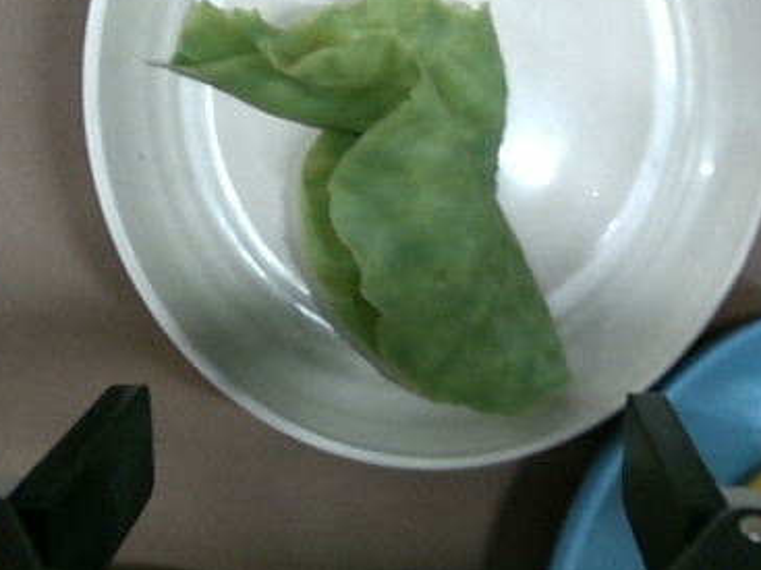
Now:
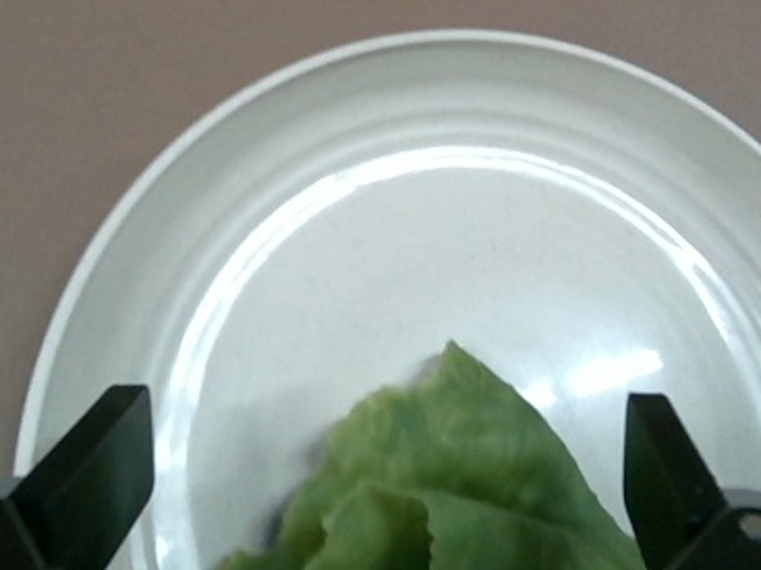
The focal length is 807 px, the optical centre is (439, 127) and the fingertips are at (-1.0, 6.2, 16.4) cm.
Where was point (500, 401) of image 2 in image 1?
[493, 64]
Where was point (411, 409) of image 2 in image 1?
[439, 18]
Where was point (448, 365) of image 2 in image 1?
[479, 15]
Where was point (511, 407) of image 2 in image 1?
[496, 74]
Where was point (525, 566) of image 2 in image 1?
[443, 165]
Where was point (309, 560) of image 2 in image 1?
[323, 48]
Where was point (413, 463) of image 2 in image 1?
[416, 50]
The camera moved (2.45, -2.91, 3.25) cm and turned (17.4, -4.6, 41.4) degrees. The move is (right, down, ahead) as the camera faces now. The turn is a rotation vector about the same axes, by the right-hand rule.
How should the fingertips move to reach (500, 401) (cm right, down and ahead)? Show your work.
Same point in image 1: (493, 64)
Lens distortion: small
With the camera's turn undone = (493, 64) rotated by (-17.4, 4.6, -41.4) degrees = (585, 247)
Parallax in y = 247 - 401 = -154 px
Pixels from centre = 247 - 127 = 120 px
Depth = (focal length × move down - pixels from centre × move ahead) / parallax = (807 × (-2.91) - 120 × 3.25) / (-154) = (-2348.37 - 390) / (-154) = -2738.37 / (-154) = 17.8 cm
Right of the camera = (x - centre x) × depth / focal length = (500 - 439) × 17.8 / 807 = 1.3 cm
Down from the camera = (y - centre y) × depth / focal length = (401 - 127) × 17.8 / 807 = 6.0 cm
Offset = (right, down, depth) - fingertips = (1.3, 6.0, 17.8) - (-1.0, 6.2, 16.4) = (2.3, -0.2, 1.4) cm
Would the fingertips close on that exact spot? maybe
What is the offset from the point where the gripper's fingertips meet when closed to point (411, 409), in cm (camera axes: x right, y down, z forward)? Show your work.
Same point in image 1: (439, 18)
Lens distortion: small
With the camera's turn undone = (439, 18) rotated by (-17.4, 4.6, -41.4) degrees = (512, 249)
Parallax in y = 249 - 409 = -160 px
Pixels from centre = 249 - 127 = 122 px
Depth = (focal length × move down - pixels from centre × move ahead) / parallax = (807 × (-2.91) - 122 × 3.25) / (-160) = (-2348.37 - 396.5) / (-160) = -2744.87 / (-160) = 17.2 cm
Right of the camera = (x - centre x) × depth / focal length = (411 - 439) × 17.2 / 807 = -0.6 cm
Down from the camera = (y - centre y) × depth / focal length = (409 - 127) × 17.2 / 807 = 6.0 cm
Offset = (right, down, depth) - fingertips = (-0.6, 6.0, 17.2) - (-1.0, 6.2, 16.4) = (0.4, -0.2, 0.8) cm
Would the fingertips close on that exact spot? maybe
